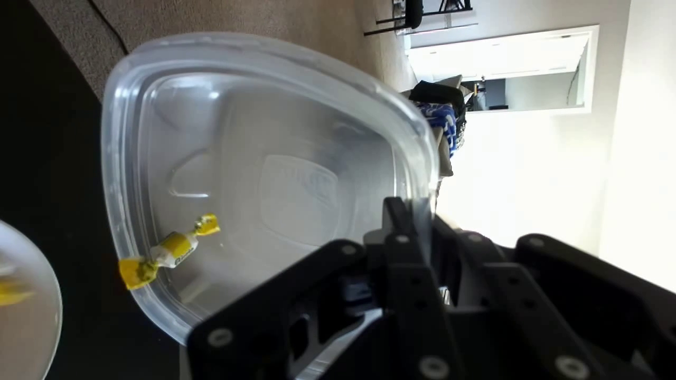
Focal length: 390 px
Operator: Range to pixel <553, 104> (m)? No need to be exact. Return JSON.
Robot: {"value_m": 4.5}
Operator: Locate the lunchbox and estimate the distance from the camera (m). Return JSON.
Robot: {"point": [285, 174], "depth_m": 0.2}
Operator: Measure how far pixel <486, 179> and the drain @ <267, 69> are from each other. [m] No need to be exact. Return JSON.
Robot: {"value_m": null}
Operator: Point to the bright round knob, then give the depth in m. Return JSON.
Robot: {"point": null, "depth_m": null}
